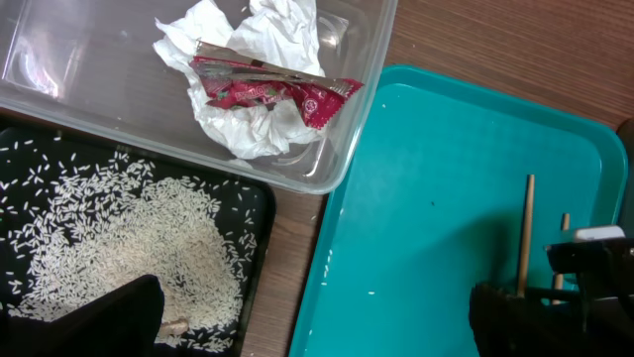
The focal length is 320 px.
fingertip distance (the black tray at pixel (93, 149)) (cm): 29
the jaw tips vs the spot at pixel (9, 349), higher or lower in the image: higher
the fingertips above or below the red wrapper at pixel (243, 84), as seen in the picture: below
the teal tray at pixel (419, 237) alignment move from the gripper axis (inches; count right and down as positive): [4, 5]
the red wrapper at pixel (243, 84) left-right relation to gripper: left
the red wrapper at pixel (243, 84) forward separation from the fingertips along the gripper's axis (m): 0.19
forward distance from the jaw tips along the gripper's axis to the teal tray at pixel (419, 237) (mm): 199
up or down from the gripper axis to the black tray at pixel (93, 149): down
